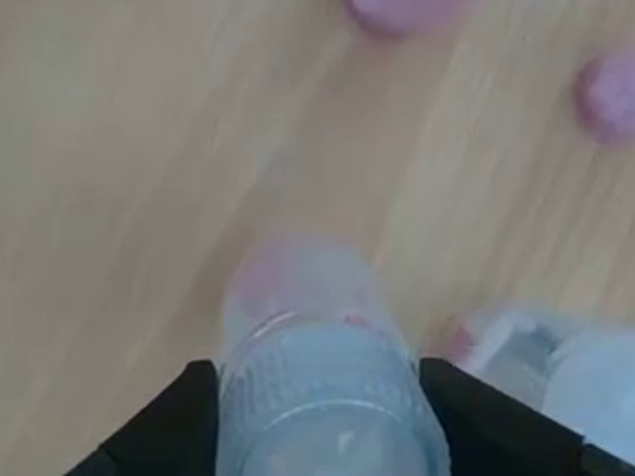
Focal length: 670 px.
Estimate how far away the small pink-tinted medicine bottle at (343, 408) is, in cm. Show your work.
Actual span ≈ 2.9 cm
Endpoints: (218, 408), (430, 408)
Apparent span = 430 − 218 = 212 px
Distance from the camera = focal length × actual span / apparent span = 670 × 2.9 / 212 = 9.2 cm
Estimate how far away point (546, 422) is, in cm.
8.4
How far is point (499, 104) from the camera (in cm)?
16.7
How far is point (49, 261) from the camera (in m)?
0.149
